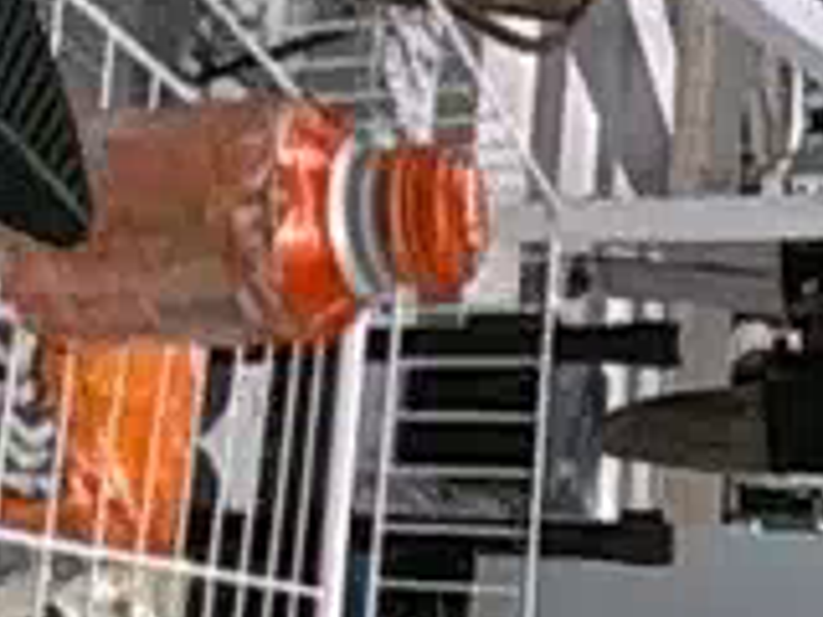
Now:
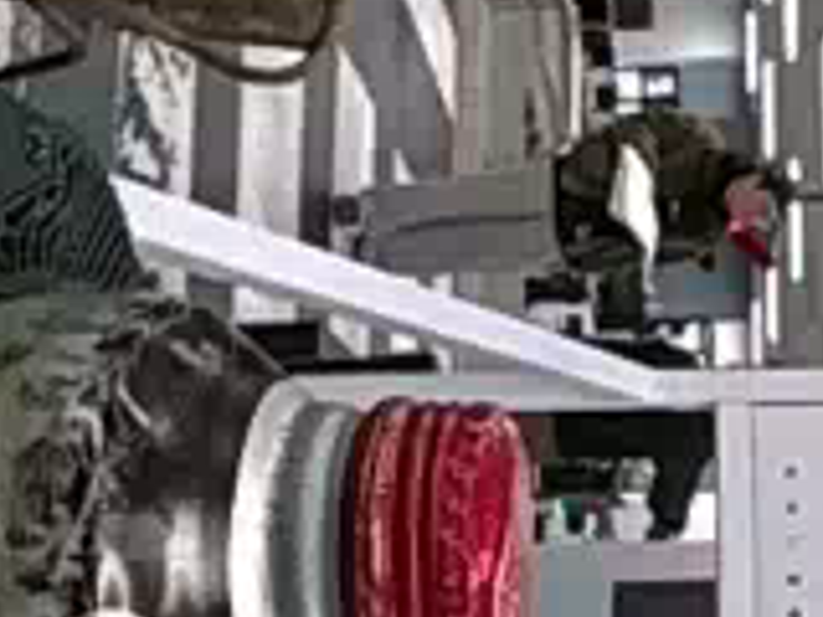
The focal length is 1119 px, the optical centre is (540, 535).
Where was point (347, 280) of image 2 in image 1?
[798, 0]
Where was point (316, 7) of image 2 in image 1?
out of view
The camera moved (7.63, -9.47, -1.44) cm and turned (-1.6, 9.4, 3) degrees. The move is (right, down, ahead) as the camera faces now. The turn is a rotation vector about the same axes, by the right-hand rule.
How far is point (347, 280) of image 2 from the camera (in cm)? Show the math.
Match in image 1: (798, 0)
Lens distortion: small
Without the rotation = (798, 0) rotated by (1.6, -9.4, -3) degrees = (584, -35)
Disparity in y = -35 - 280 = -315 px
Pixels from centre = -35 - 535 = -570 px
Depth = (focal length × move down - pixels from centre × move ahead) / disparity = (1119 × (-9.47) - (-570) × (-1.44)) / (-315) = (-10596.93 - 820.8) / (-315) = -11417.73 / (-315) = 36.2 cm
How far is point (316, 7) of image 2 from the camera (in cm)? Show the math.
Match in image 1: out of view, so can't triangulate
Depth ≈ 176.2 cm
